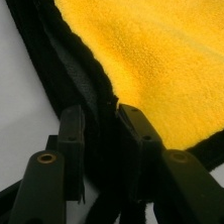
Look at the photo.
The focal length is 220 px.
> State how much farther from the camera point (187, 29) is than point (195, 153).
Roughly 3.2 centimetres farther from the camera.
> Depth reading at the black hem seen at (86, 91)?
It's about 10.3 centimetres away.
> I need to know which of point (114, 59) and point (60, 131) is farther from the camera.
Point (114, 59) is more distant.
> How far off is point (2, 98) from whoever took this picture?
It's roughly 10.8 centimetres from the lens.
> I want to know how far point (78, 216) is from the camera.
About 8.5 centimetres from the camera.
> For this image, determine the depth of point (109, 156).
Around 9.4 centimetres.
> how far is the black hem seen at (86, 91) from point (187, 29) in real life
Straight line: 7.6 centimetres.
